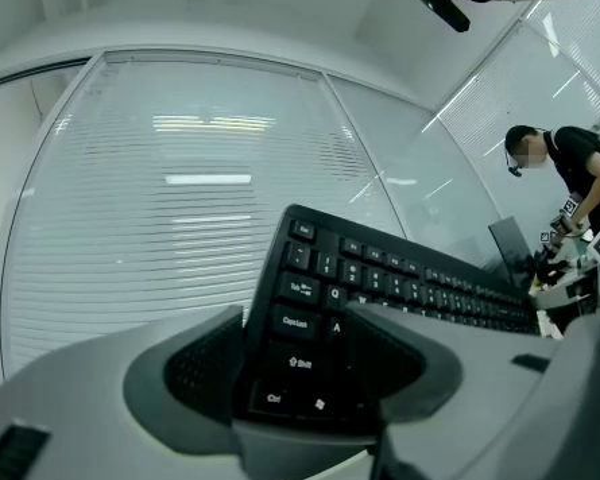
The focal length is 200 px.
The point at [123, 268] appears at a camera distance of 36 centimetres.
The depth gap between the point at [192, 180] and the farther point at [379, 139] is 39 centimetres.
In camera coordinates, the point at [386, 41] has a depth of 150 centimetres.
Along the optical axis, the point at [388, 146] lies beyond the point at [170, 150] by 39 centimetres.
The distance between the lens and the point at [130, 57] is 54 centimetres.
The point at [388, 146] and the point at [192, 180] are 89 centimetres apart.
